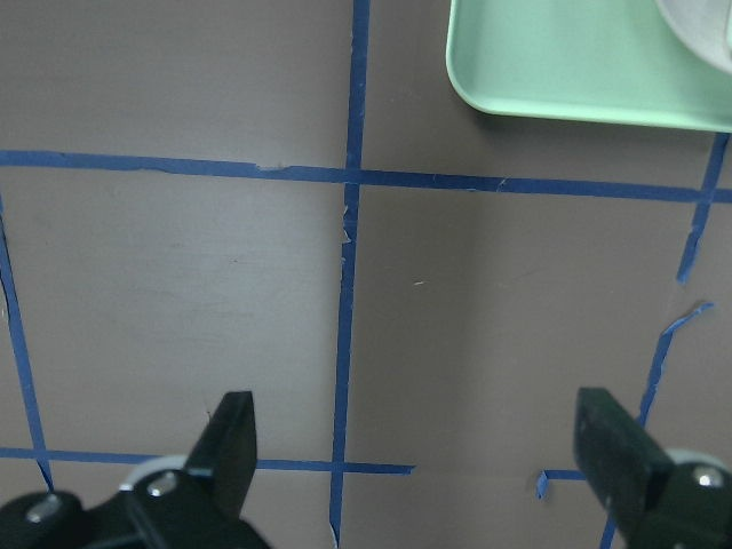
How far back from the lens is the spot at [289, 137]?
about 34.3 cm
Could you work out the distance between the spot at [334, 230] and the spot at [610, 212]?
about 18.8 cm
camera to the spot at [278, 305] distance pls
about 38.1 cm
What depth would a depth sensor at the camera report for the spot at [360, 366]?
about 40.1 cm
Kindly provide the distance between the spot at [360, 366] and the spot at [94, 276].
about 19.9 cm
